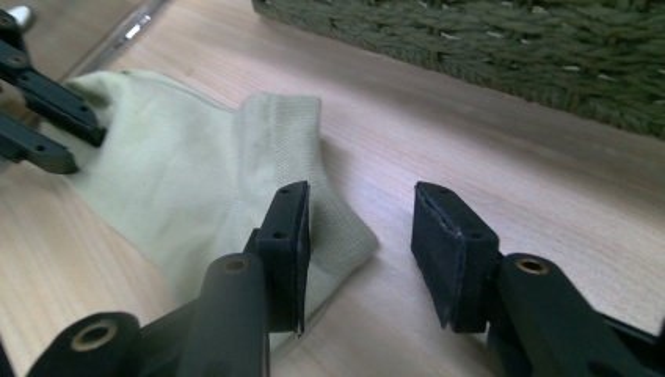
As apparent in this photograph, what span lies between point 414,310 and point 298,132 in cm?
7.1

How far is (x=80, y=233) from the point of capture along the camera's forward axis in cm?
16.4

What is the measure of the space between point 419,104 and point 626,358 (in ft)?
0.350

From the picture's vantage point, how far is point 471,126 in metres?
0.126

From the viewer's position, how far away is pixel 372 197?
0.413ft

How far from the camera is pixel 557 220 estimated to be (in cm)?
10.3

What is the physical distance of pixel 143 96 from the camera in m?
0.177

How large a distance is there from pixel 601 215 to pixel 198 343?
0.113 metres

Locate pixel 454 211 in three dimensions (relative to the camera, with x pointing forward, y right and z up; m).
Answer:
(0.078, 0.028, -0.005)

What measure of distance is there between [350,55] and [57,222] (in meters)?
0.170

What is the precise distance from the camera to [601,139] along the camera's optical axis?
0.359 feet

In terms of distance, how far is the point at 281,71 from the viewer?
170 millimetres

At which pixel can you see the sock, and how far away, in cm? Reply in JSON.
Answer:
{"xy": [179, 179], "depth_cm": 14.9}

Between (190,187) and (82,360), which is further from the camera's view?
(190,187)

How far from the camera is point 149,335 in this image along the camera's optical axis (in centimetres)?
5.5

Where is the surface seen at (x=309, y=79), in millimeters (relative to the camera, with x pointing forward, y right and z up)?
(162, -11, 51)

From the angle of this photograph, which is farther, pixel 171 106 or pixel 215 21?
pixel 215 21

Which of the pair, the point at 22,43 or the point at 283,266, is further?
the point at 22,43
